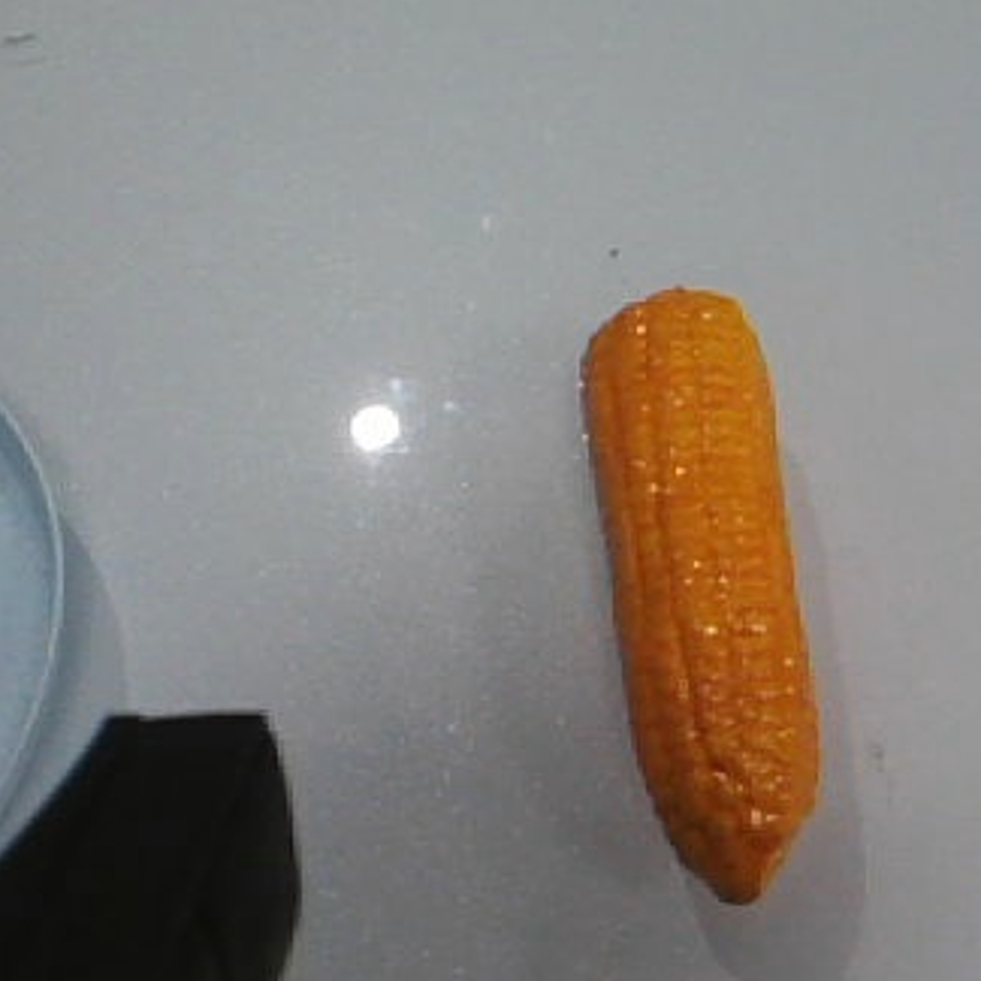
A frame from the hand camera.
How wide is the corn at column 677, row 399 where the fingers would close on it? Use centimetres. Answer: around 3.8 centimetres
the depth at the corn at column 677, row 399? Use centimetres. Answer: around 32.2 centimetres
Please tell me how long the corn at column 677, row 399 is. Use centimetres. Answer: around 13.4 centimetres
